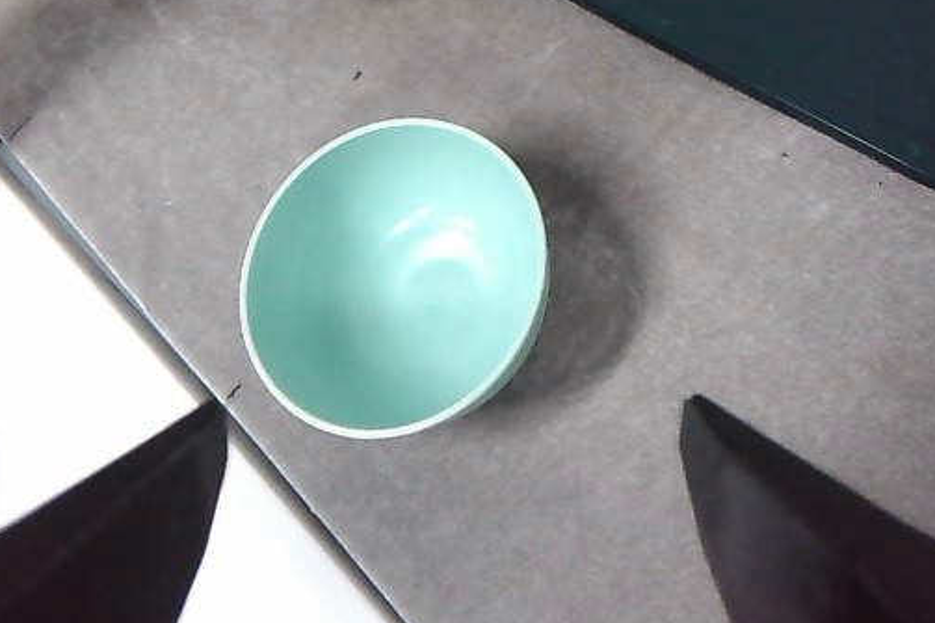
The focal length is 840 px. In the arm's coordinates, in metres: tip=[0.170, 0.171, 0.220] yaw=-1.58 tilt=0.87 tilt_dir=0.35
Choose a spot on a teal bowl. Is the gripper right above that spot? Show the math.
Teal bowl: at (395, 272)
Going straight down, the gripper lands at: (670, 532)
Gap right in the image: about -0.105 m
Gap up in the image: about 0.106 m
Image right, in the arm's axes = (cos(yaw), sin(yaw)) = (cos(-1.58), sin(-1.58)) = (-0.009, -1.000)
Image up, in the arm's axes = (-sin(yaw), cos(yaw)) = (1.000, -0.009)
Move = gap right * image right + gap up * image up = -0.105 * (-0.009, -1.000) + 0.106 * (1.000, -0.009) = (0.107, 0.104) m
Goal = tip + move = (0.170, 0.171) + (0.107, 0.104) = (0.277, 0.275) m
Distance to move = sqrt(0.107^2 + 0.104^2) = 0.149 m
Lined up (within 0.02 m)? 0.149 >= 0.02, so no
